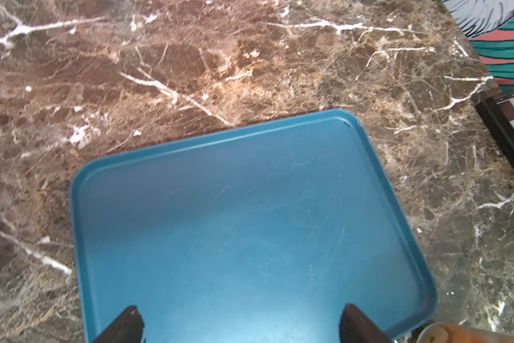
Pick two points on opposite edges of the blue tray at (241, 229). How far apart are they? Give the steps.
Physical span ≈ 38.2 cm
Edge pixels: (81, 301), (411, 234)
Span in the image = √((411 − 81)² + (301 − 234)²) = 337 px
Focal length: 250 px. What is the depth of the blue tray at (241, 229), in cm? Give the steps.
Distance = focal length × physical span ÷ span in the image = 250 × 38.2 ÷ 337 = 28.3 cm
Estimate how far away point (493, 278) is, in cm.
34.1
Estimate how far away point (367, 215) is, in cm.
32.5
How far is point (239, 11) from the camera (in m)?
0.407
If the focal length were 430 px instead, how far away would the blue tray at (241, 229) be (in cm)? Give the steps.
Distance = focal length × physical span ÷ span in the image = 430 × 38.2 ÷ 337 = 48.7 cm
